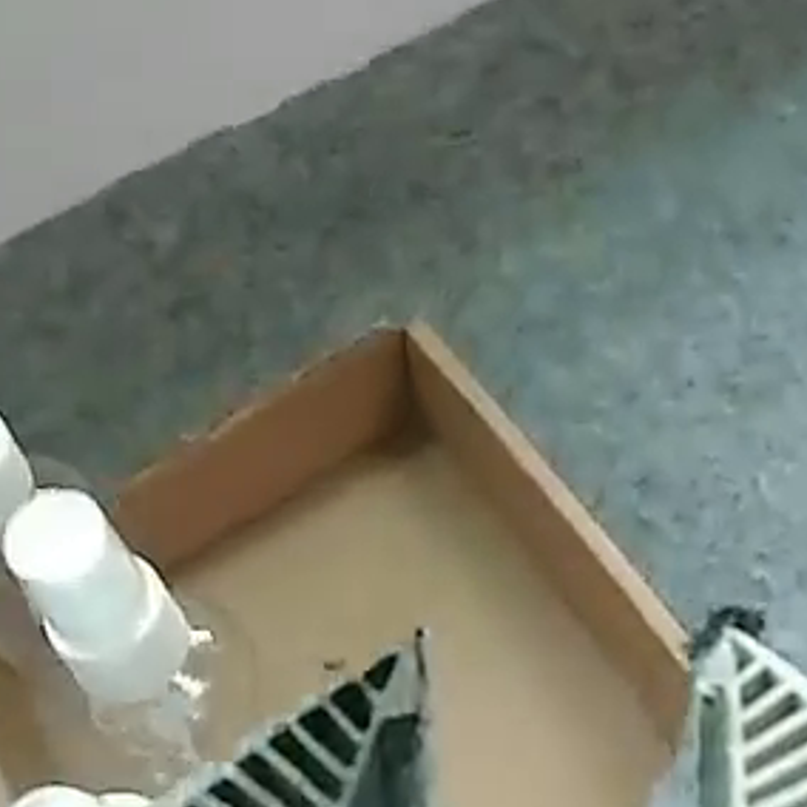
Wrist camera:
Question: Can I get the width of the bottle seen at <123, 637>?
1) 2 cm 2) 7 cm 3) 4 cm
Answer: 1) 2 cm

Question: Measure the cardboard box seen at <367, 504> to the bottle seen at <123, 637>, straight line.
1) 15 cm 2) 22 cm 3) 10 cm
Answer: 1) 15 cm

